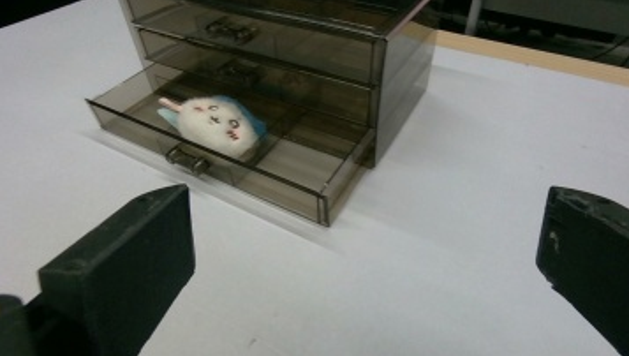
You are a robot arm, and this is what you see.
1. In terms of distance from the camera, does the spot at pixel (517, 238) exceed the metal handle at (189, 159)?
no
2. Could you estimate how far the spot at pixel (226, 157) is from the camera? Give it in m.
The depth is 0.259 m.
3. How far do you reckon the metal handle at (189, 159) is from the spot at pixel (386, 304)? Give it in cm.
Somewhere around 17.0 cm.
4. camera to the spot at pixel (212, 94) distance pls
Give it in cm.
The spot at pixel (212, 94) sits about 33.6 cm away.
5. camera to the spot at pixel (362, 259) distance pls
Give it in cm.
Around 23.4 cm.
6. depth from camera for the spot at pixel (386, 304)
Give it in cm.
About 21.3 cm from the camera.
